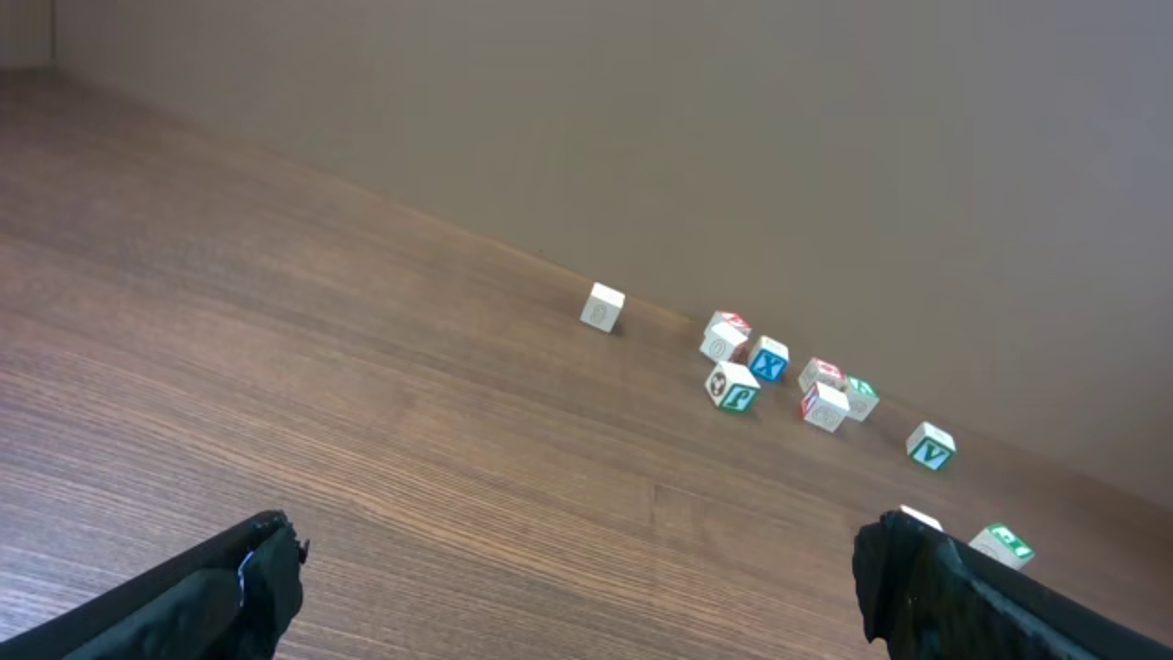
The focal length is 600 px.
The physical width of the cube at column 730, row 385 comes out to 4.3 cm.
